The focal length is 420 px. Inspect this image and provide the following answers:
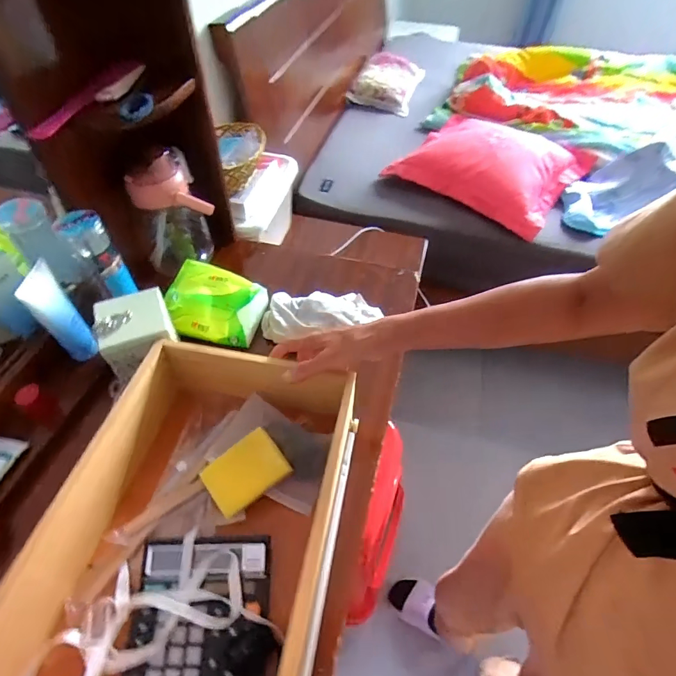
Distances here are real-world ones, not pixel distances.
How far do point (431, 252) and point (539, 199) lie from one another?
33.2 cm

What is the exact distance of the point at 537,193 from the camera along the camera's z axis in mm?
1183

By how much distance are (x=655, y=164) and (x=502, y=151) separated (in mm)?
410

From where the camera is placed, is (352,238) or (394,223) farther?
(394,223)

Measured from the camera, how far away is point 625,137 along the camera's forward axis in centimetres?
144.9

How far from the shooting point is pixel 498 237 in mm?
1203

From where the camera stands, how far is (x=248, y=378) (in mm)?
524

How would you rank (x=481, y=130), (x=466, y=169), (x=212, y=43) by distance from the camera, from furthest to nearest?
(x=481, y=130), (x=466, y=169), (x=212, y=43)

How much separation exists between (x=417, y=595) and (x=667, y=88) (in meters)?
2.093

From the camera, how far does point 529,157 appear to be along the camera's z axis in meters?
1.231

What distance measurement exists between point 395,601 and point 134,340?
957 mm

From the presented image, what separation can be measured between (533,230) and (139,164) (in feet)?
3.175

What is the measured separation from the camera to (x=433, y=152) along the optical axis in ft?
4.072

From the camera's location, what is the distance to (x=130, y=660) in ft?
1.206

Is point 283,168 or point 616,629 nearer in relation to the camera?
point 616,629

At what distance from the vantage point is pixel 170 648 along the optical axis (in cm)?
37.8

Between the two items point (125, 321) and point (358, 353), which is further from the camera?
point (125, 321)

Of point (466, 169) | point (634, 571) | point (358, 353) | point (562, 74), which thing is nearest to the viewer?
point (634, 571)

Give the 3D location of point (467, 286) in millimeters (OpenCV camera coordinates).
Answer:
(410, -163, 1317)

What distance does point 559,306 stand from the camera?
399mm

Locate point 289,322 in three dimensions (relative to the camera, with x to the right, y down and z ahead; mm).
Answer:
(-73, -23, 619)

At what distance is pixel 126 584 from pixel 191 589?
70 millimetres

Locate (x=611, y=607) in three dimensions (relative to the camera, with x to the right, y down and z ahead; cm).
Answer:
(19.3, 19.1, 29.4)
